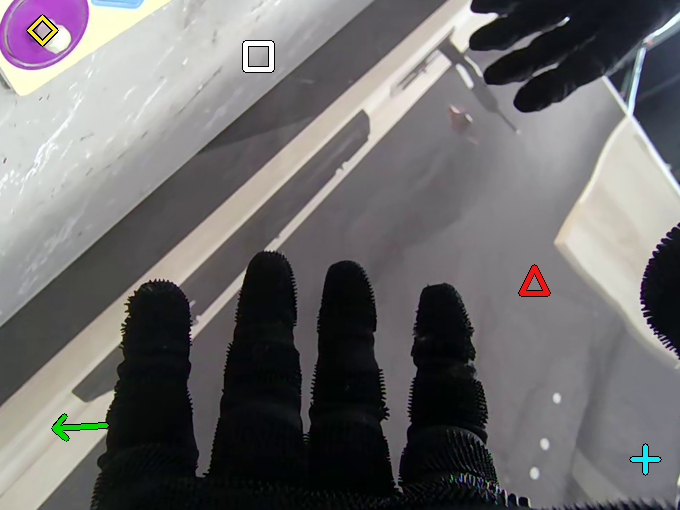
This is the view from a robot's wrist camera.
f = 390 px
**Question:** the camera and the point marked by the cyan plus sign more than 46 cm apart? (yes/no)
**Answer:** yes

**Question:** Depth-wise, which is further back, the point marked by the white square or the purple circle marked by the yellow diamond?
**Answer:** point marked by the white square

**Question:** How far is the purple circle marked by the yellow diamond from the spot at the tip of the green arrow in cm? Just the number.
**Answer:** 41.6

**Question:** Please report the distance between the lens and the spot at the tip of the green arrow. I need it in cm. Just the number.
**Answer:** 41.9

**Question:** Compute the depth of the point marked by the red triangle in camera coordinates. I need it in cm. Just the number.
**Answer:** 79.6

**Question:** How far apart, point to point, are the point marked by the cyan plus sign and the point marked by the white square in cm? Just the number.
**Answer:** 111.2

